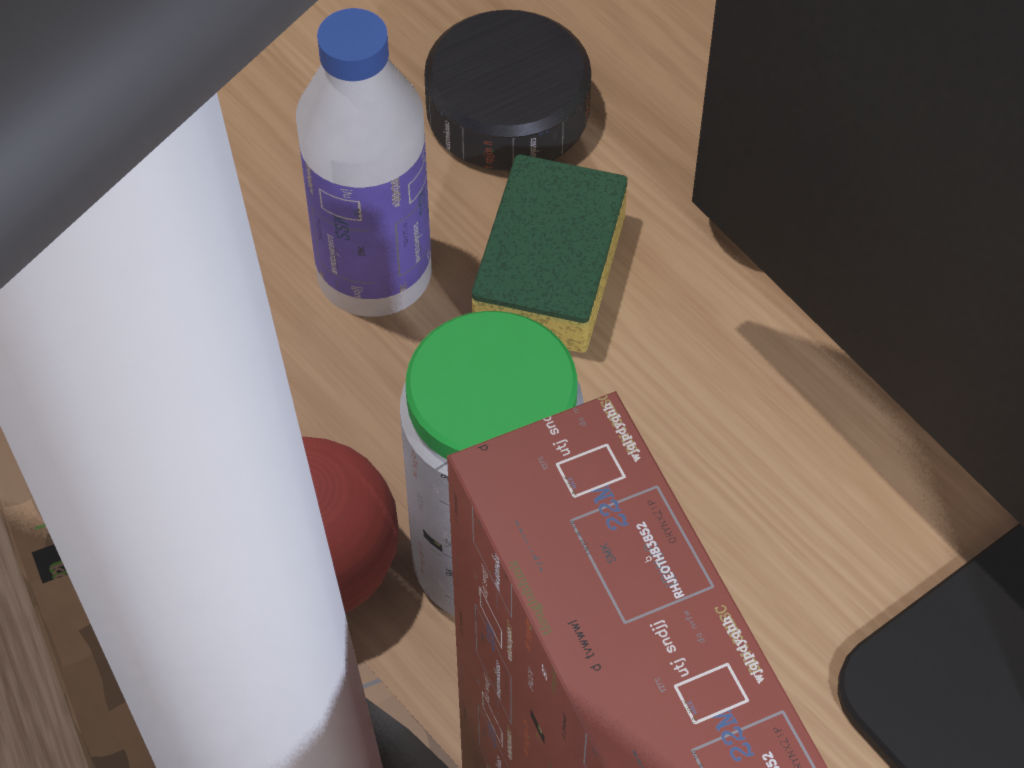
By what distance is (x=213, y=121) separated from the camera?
0.441 meters

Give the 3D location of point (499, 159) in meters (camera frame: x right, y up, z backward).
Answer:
(-0.006, 0.113, -1.057)

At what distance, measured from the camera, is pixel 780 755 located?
1.922 ft

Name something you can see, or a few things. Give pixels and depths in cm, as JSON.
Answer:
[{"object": "bottle", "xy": [364, 170], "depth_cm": 92.5}]

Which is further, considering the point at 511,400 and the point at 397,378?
the point at 397,378

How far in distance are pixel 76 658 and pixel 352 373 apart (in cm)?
18.9

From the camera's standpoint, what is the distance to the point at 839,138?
0.818 m

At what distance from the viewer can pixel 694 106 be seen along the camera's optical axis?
1093 mm

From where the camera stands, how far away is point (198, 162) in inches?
17.08

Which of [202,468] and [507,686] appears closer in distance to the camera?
[202,468]

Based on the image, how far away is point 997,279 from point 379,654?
1.054ft

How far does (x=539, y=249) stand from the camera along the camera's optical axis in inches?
39.50

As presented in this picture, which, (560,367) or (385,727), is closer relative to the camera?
(385,727)

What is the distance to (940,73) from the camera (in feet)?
2.426

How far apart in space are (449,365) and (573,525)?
21.2 cm

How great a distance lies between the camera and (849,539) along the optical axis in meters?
0.955

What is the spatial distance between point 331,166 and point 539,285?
124 millimetres

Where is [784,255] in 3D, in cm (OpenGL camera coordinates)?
(11.8, 5.6, -90.5)
